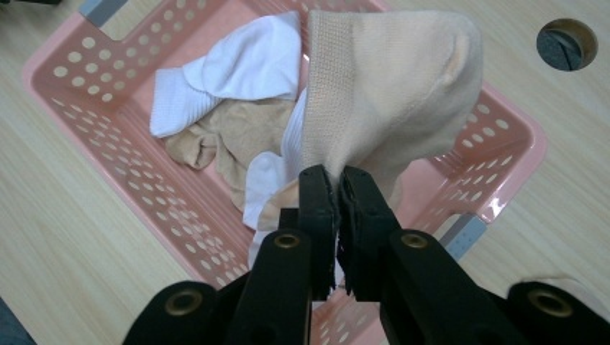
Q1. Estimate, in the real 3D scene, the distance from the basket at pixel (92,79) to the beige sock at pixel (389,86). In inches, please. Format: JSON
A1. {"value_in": 10.1}

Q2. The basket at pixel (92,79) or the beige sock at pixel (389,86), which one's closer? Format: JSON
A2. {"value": "beige sock"}

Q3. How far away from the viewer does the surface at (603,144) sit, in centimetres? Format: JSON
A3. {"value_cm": 25.8}

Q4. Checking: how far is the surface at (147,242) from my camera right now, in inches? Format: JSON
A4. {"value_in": 11.0}

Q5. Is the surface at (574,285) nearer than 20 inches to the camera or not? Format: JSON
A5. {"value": true}

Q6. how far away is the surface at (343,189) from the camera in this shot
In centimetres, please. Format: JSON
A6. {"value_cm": 9.8}

